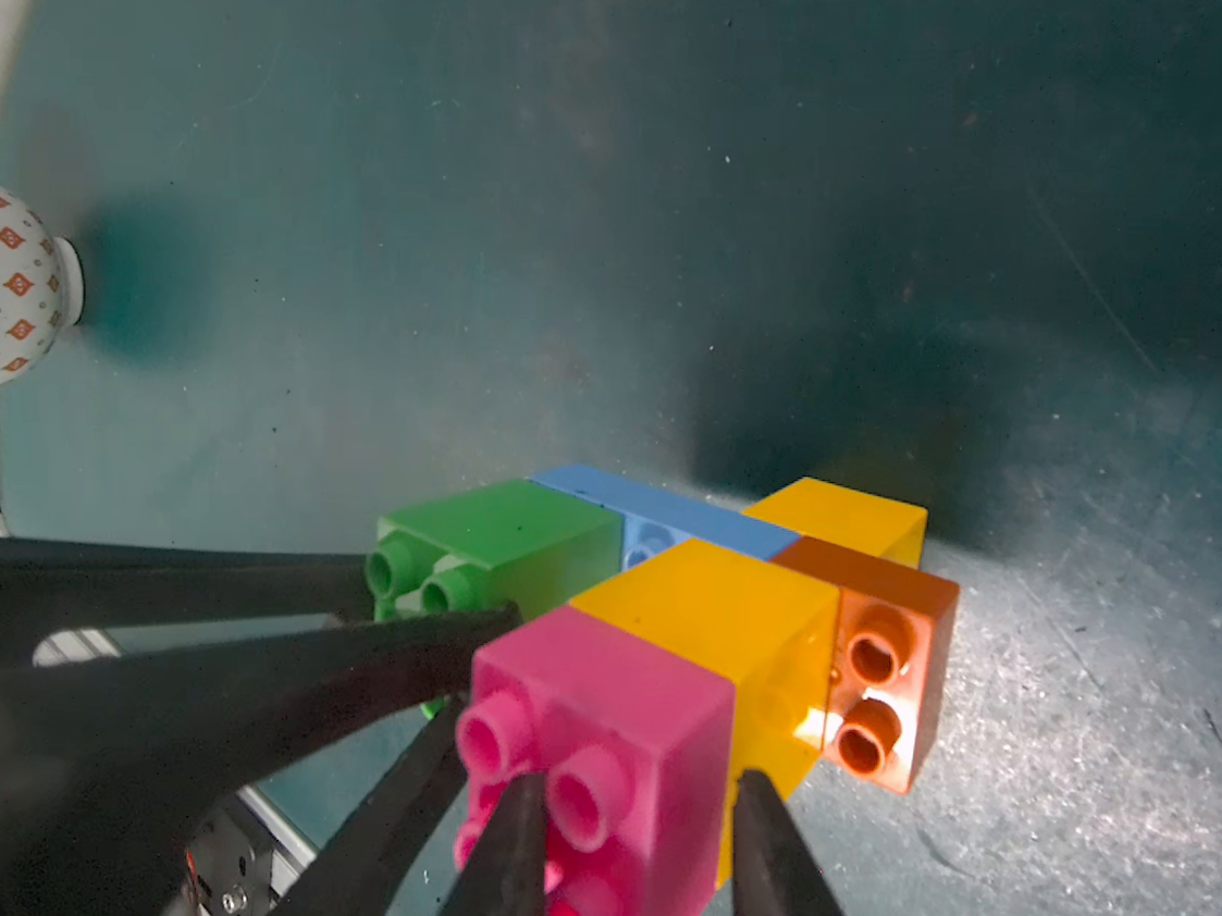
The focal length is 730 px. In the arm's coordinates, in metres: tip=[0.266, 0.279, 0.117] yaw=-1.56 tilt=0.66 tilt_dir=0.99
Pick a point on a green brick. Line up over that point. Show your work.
Green brick: at (442, 562)
Spot straight below the gripper: (625, 822)
Offset right in the image: about -0.054 m
Offset up in the image: about 0.017 m
Image right, in the arm's axes = (cos(yaw), sin(yaw)) = (cos(-1.56), sin(-1.56)) = (0.011, -1.000)
Image up, in the arm's axes = (-sin(yaw), cos(yaw)) = (1.000, 0.011)
Move = offset right * image right + offset up * image up = -0.054 * (0.011, -1.000) + 0.017 * (1.000, 0.011) = (0.016, 0.054) m
New position = tip + move = (0.266, 0.279) + (0.016, 0.054) = (0.282, 0.333) m
Length of the move = sqrt(0.016^2 + 0.054^2) = 0.056 m
Lined up to begin with (within 0.02 m)? 0.056 >= 0.02, so no
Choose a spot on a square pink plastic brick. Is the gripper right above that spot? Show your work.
Square pink plastic brick: at (594, 712)
Spot straight below the gripper: (625, 822)
Offset right in the image: about -0.001 m
Offset up in the image: about 0.016 m
Image right, in the arm's axes = (cos(yaw), sin(yaw)) = (cos(-1.56), sin(-1.56)) = (0.011, -1.000)
Image up, in the arm's axes = (-sin(yaw), cos(yaw)) = (1.000, 0.011)
Move = offset right * image right + offset up * image up = -0.001 * (0.011, -1.000) + 0.016 * (1.000, 0.011) = (0.016, 0.001) m
New position = tip + move = (0.266, 0.279) + (0.016, 0.001) = (0.282, 0.280) m
Length of the move = sqrt(0.016^2 + 0.001^2) = 0.016 m
Lined up (within 0.02 m)? 0.016 < 0.02, so yes
